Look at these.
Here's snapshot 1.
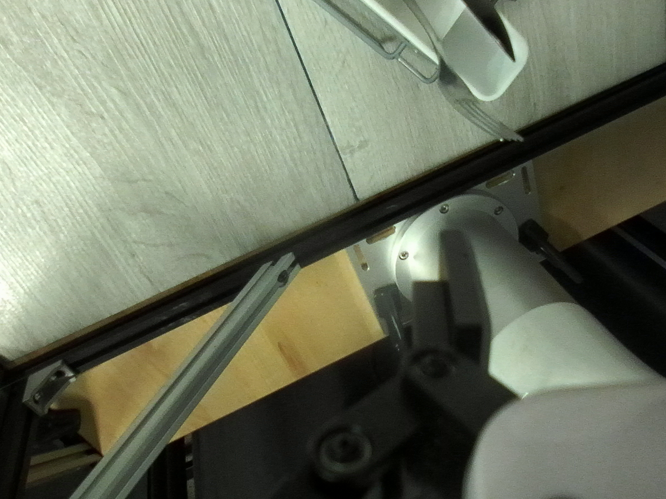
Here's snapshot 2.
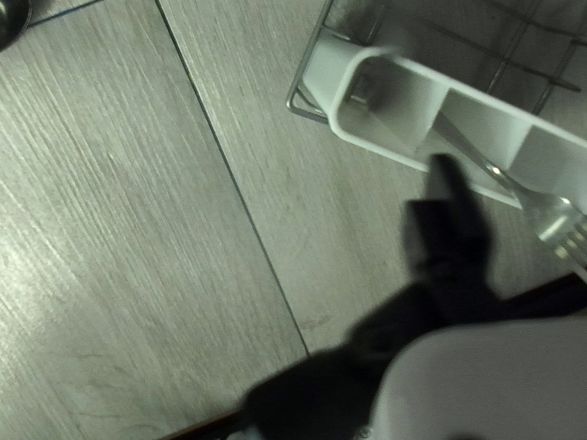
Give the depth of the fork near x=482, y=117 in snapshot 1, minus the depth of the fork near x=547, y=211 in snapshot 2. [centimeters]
19.7 centimeters
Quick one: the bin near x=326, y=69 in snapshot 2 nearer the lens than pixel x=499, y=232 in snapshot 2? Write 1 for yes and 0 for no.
1
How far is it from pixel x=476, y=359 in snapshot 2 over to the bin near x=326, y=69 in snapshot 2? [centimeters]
~22.4 centimeters
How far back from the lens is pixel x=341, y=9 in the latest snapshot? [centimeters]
~33.0 centimeters
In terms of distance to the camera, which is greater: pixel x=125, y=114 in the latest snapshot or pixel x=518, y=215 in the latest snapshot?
Pixel x=518, y=215 in the latest snapshot
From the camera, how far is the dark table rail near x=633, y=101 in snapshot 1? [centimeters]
~48.8 centimeters
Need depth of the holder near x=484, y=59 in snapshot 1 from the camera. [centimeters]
~32.7 centimeters
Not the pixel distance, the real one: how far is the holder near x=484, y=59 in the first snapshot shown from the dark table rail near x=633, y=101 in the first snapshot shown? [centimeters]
~24.1 centimeters
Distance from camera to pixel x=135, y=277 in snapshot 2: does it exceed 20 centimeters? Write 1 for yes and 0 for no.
1
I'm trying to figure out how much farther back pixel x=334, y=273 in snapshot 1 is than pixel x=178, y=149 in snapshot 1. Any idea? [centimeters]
~9.2 centimeters
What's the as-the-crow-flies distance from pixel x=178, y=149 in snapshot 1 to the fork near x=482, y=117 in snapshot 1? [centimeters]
~24.1 centimeters
